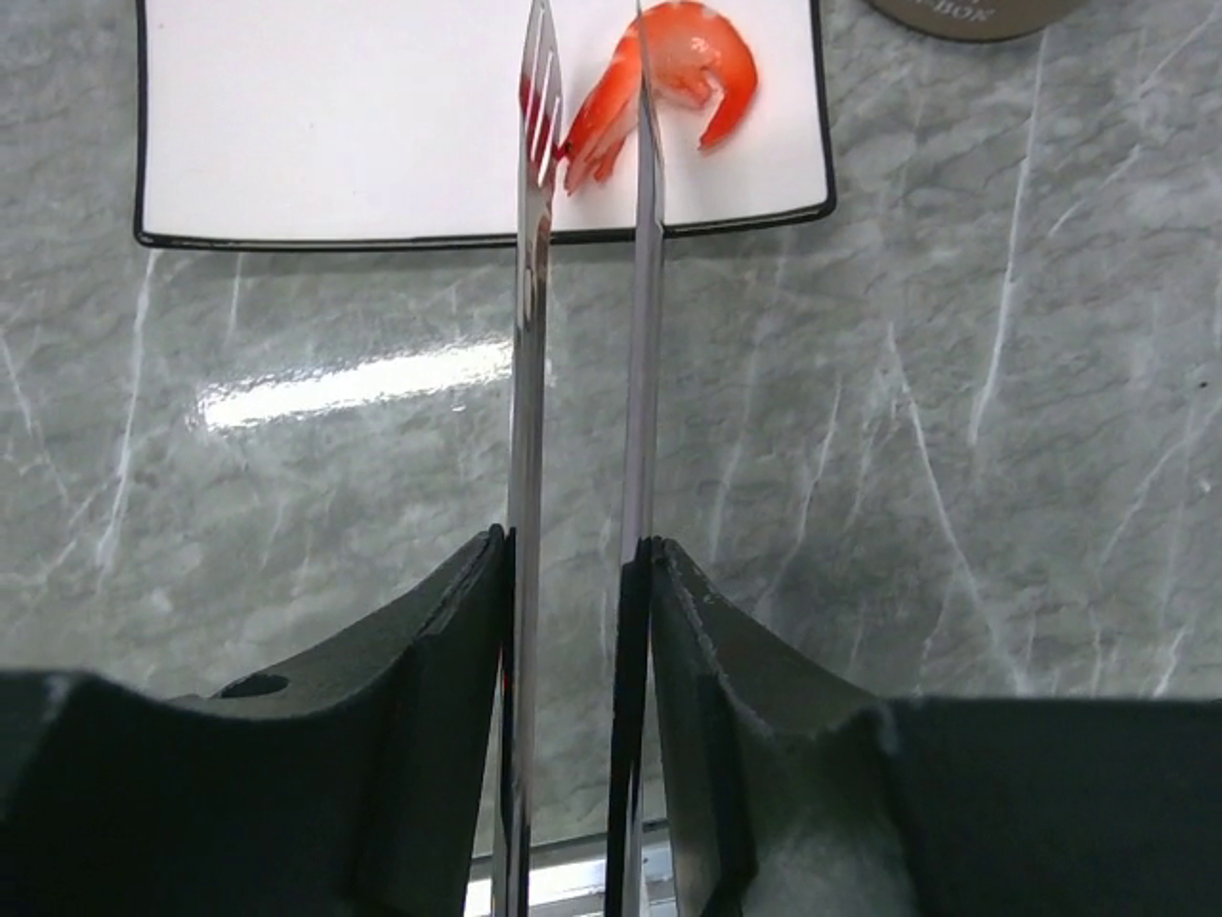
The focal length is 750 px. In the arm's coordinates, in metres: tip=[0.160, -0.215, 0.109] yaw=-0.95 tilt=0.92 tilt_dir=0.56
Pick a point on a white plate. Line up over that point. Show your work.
White plate: at (308, 123)
Going straight down, the gripper lands at: (568, 527)
Offset right in the image ≈ -0.084 m
Offset up in the image ≈ 0.127 m
Image right, in the arm's axes = (cos(yaw), sin(yaw)) = (cos(-0.95), sin(-0.95)) = (0.582, -0.813)
Image up, in the arm's axes = (-sin(yaw), cos(yaw)) = (0.813, 0.582)
Move = offset right × image right + offset up × image up = -0.084 × (0.582, -0.813) + 0.127 × (0.813, 0.582) = (0.054, 0.142) m
Target = tip + move = (0.160, -0.215) + (0.054, 0.142) = (0.214, -0.073) m
Distance to move = √(0.054² + 0.142²) = 0.152 m
Lined up before the move (within 0.02 m)? 0.152 ≥ 0.02, so no
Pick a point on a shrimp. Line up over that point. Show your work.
Shrimp: at (694, 42)
Going straight down, the gripper lands at: (568, 527)
Offset right in the image ≈ 0.036 m
Offset up in the image ≈ 0.152 m
Image right, in the arm's axes = (cos(yaw), sin(yaw)) = (cos(-0.95), sin(-0.95)) = (0.582, -0.813)
Image up, in the arm's axes = (-sin(yaw), cos(yaw)) = (0.813, 0.582)
Move = offset right × image right + offset up × image up = 0.036 × (0.582, -0.813) + 0.152 × (0.813, 0.582) = (0.145, 0.059) m
Target = tip + move = (0.160, -0.215) + (0.145, 0.059) = (0.305, -0.156) m
Distance to move = √(0.145² + 0.059²) = 0.157 m
Lined up before the move (within 0.02 m)? 0.157 ≥ 0.02, so no
